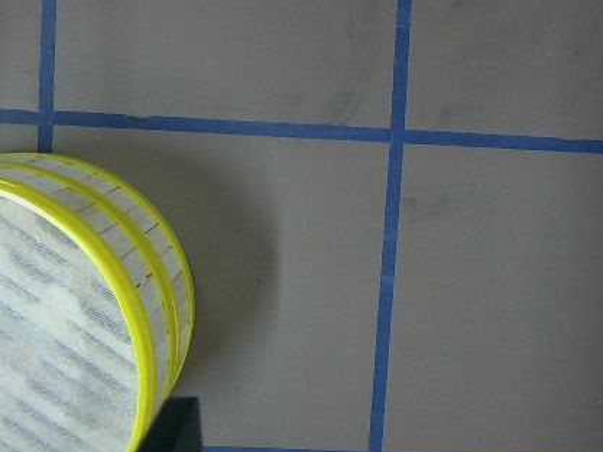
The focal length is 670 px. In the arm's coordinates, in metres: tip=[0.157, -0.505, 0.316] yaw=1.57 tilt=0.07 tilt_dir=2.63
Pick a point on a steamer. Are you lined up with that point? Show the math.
Steamer: pixel (159, 290)
Spot straight below the gripper: (353, 228)
Error right in the image ≈ -0.119 m
Error up in the image ≈ -0.024 m
Image right, in the arm's axes = (cos(yaw), sin(yaw)) = (cos(1.57), sin(1.57)) = (0.001, 1.000)
Image up, in the arm's axes = (-sin(yaw), cos(yaw)) = (-1.000, 0.001)
Move = error right × image right + error up × image up = -0.119 × (0.001, 1.000) + (-0.024) × (-1.000, 0.001) = (0.024, -0.119) m
Goal = tip + move = (0.157, -0.505) + (0.024, -0.119) = (0.181, -0.624) m
Length of the move = √(0.024² + (-0.119)²) = 0.121 m
Lined up (within 0.02 m)? 0.121 ≥ 0.02, so no
